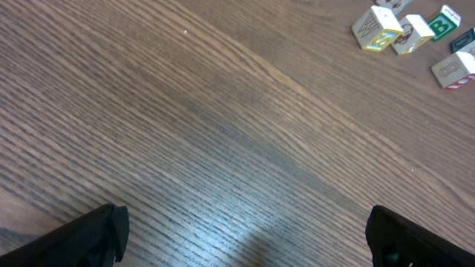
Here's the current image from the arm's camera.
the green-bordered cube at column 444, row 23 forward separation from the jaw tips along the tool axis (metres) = 0.278
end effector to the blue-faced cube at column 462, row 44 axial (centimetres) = 28.3
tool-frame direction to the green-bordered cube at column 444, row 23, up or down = up
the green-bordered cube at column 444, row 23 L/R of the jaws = right
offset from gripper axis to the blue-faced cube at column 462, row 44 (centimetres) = right: 31.1; up: 3.8
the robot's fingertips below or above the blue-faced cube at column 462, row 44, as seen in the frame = below
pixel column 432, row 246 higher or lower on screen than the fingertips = lower
